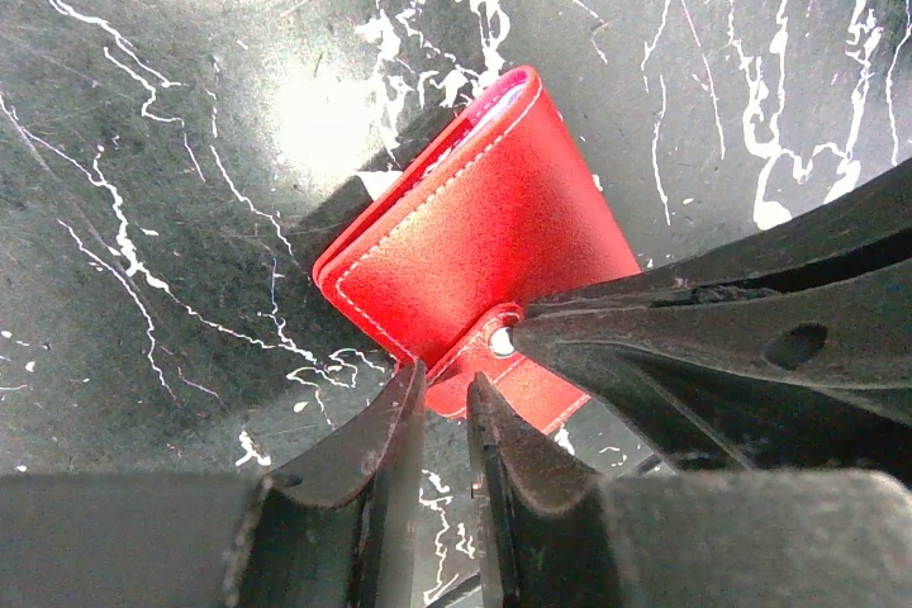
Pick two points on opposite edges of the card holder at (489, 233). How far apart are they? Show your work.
Real size ~ 6.8 cm
Edges: (412, 360), (596, 189)
Size in pixels = sqrt((596 - 412)**2 + (360 - 189)**2) = 251 px
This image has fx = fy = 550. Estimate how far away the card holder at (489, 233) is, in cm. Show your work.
Depth = focal length * real size / size in pixels = 550 * 6.8 / 251 = 14.9 cm
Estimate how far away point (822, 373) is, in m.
0.077
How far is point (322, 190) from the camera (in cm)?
13.4
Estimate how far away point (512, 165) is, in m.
0.134
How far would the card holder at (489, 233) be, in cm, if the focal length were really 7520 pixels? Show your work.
Depth = focal length * real size / size in pixels = 7520 * 6.8 / 251 = 203.7 cm
